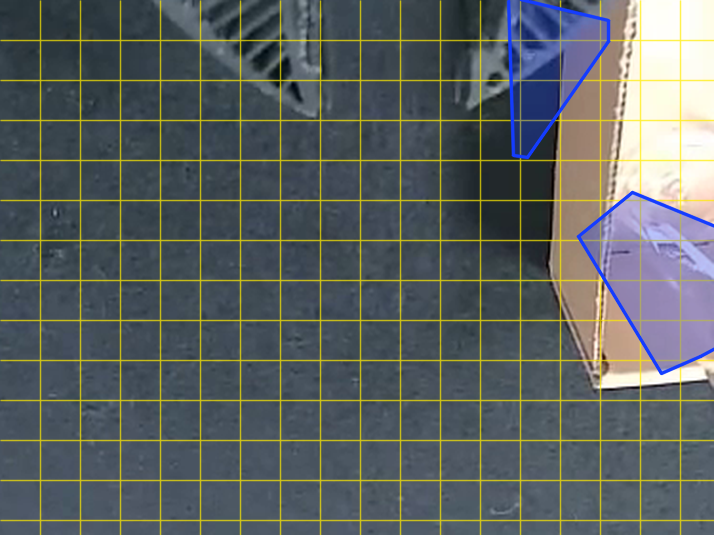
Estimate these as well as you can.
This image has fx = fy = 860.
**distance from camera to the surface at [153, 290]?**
11.1 inches

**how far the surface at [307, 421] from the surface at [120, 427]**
2.6 inches

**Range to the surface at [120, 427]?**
12.1 inches

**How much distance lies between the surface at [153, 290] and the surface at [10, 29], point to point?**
3.5 inches

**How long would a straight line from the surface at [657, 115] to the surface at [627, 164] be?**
0.7 inches

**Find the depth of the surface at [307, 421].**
12.5 inches

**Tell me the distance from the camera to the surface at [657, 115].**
10.3 inches

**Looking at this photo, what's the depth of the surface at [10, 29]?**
9.2 inches

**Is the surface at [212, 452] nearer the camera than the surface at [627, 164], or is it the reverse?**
The surface at [627, 164]

